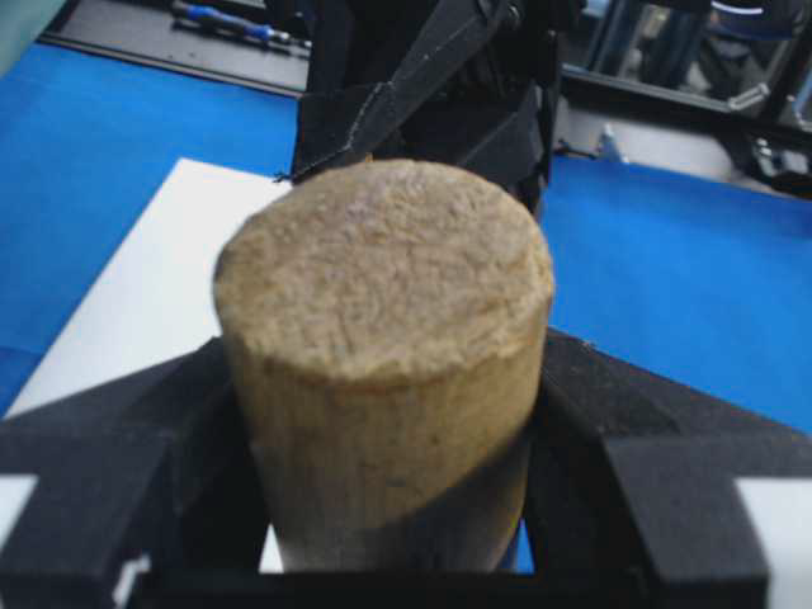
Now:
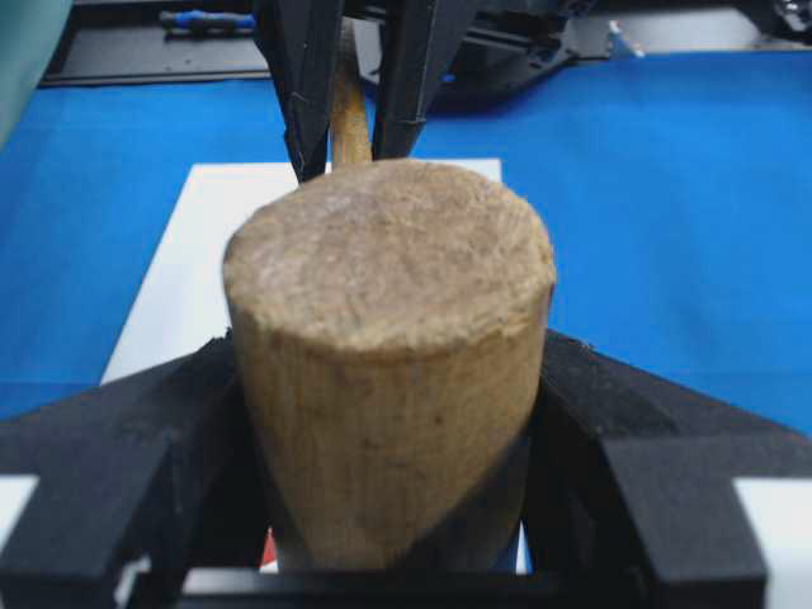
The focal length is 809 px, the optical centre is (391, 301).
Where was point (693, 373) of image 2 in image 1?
hidden
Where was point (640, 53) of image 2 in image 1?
[625, 160]
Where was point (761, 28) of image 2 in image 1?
[735, 163]
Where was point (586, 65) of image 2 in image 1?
[574, 159]
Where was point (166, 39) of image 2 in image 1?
[174, 28]
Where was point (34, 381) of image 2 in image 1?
out of view
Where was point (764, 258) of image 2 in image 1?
[707, 379]
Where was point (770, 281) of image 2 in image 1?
hidden
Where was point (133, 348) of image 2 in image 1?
[88, 328]
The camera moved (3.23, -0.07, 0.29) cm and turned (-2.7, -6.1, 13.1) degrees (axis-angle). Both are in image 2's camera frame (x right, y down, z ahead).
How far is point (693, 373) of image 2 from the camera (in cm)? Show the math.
In image 1: hidden, so can't triangulate
Estimated depth: about 42.9 cm
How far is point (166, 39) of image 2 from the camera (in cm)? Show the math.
In image 1: (174, 28)
Lens distortion: small
Without the rotation = (174, 28) rotated by (2.7, 6.1, -13.1) degrees = (201, 39)
Shift in x = 201 - 166 = 35 px
Pixels from centre = 201 - 391 = -190 px
Depth = (focal length * move right - pixels from centre * move ahead) / shift = (809 * 3.23 - (-190) * 0.29) / 35 = (2613.07 - (-55.1)) / 35 = 2668.17 / 35 = 76.2 cm
